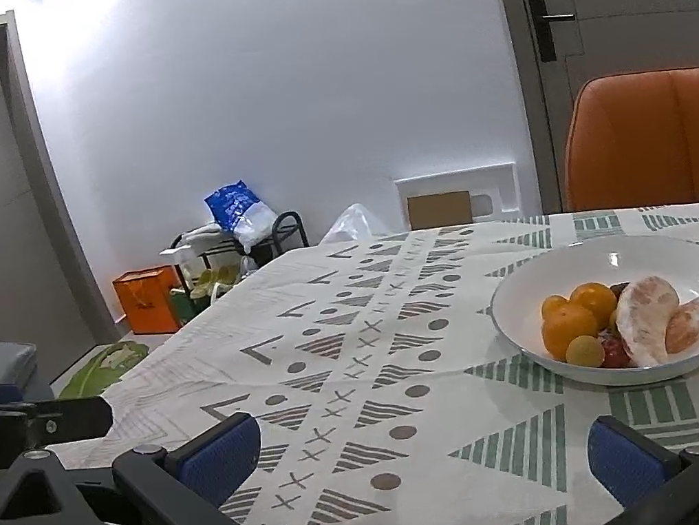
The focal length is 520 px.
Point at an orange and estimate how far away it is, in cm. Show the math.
Location: (572, 320)
Endpoints: (546, 347), (590, 310)
Span in pixels = √((590 - 546)² + (347 - 310)²) = 57 px
Real span ≈ 4.0 cm
Depth = focal length · real span / span in pixels = 520 · 4.0 / 57 = 36.5 cm
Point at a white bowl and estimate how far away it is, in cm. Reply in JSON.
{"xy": [691, 267], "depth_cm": 39.1}
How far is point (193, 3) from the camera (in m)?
1.781
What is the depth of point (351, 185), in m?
2.000
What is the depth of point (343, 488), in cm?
30.0
